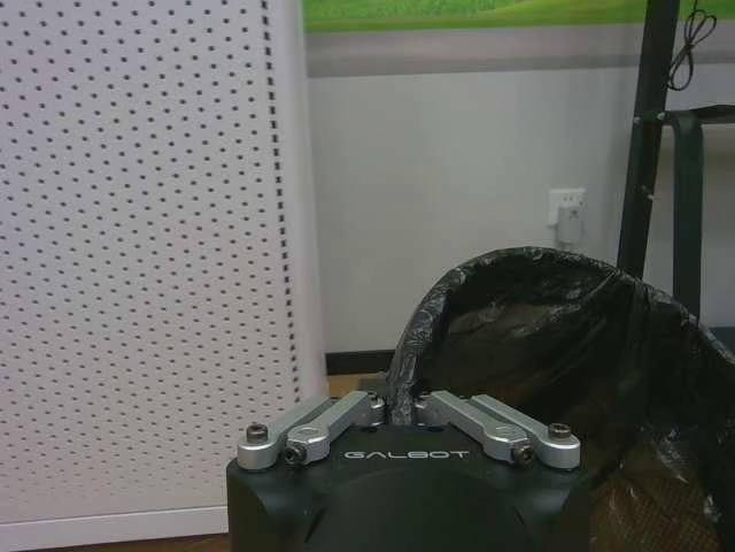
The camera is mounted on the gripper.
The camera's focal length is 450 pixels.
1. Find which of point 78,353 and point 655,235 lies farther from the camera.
point 655,235
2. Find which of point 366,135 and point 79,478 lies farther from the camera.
point 366,135
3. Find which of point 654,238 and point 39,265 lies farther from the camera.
point 654,238
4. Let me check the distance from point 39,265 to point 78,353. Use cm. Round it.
11 cm
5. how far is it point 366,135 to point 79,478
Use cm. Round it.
79 cm
